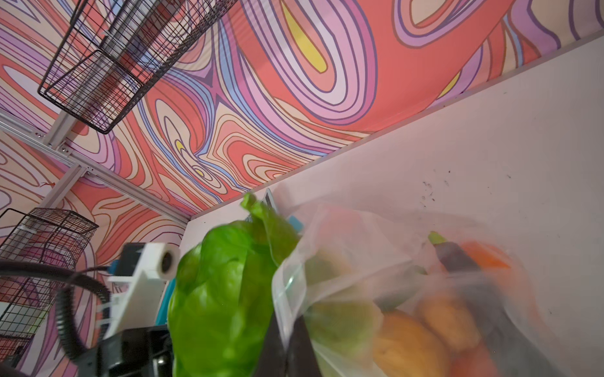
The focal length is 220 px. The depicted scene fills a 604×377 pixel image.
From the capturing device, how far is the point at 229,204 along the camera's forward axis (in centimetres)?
74.7

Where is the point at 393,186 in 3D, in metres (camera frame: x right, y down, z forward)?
(0.174, -0.003, 0.433)

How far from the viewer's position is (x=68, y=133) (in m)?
0.57

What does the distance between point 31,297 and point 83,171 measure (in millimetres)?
337

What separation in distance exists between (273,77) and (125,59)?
0.30 meters

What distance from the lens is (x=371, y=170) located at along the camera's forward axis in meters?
0.48

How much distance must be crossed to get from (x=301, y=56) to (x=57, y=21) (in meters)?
0.49

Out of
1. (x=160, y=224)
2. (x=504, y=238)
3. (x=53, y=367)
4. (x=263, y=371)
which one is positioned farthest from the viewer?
(x=160, y=224)

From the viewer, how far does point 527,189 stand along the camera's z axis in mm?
319

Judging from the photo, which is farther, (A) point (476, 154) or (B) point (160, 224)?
(B) point (160, 224)

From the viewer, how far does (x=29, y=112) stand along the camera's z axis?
541 millimetres

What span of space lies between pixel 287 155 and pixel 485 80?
1.488 feet

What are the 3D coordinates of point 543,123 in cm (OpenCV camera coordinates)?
(35.7, -9.1, 35.2)

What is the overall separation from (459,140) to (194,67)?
21.38 inches

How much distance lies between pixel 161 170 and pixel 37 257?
358 millimetres

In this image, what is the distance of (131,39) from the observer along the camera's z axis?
396 mm

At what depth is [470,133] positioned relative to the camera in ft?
1.32

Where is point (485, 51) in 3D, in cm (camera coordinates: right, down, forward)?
(33.1, -23.3, 42.1)

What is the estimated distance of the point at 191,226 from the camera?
2.691ft

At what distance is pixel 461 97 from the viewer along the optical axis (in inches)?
18.39

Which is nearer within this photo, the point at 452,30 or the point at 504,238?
the point at 504,238

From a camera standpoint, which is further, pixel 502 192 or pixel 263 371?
pixel 502 192

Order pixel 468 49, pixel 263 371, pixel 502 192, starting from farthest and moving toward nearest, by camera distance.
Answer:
pixel 468 49 > pixel 502 192 > pixel 263 371
